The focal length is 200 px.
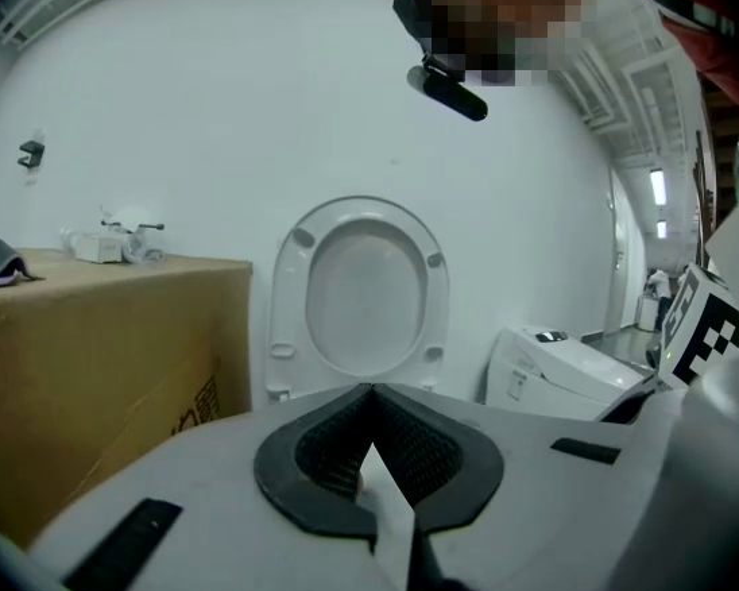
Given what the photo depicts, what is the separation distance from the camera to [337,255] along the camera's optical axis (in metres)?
0.371

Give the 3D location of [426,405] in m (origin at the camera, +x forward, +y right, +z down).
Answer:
(0.085, 0.026, 0.050)

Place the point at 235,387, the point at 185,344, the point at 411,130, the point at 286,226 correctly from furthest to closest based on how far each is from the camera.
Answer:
the point at 411,130, the point at 286,226, the point at 235,387, the point at 185,344

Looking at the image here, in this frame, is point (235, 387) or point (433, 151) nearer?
point (235, 387)

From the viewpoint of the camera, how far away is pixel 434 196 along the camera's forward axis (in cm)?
64.7

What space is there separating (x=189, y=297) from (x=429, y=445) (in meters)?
0.315

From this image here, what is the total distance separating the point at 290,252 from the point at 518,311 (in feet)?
3.266

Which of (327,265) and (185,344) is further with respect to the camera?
(327,265)

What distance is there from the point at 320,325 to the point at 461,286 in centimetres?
57.4

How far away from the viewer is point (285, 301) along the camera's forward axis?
32.8 centimetres

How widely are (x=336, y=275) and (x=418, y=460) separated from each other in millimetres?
328

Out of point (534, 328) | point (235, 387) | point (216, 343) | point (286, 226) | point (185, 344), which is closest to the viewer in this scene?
point (185, 344)

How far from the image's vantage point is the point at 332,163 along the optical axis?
21.21 inches

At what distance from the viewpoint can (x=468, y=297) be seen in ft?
2.440

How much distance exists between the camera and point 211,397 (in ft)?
0.947

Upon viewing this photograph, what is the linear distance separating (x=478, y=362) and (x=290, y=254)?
853mm

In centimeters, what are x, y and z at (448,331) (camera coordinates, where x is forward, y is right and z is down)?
(73.8, 29.6, 13.6)

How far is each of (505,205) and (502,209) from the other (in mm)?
29

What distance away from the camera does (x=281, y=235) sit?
20.93 inches

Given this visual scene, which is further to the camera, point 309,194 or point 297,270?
point 309,194

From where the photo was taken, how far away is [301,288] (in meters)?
0.336

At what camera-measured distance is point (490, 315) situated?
79.1cm

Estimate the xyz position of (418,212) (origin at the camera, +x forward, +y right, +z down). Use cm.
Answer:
(63.8, 16.5, -27.5)
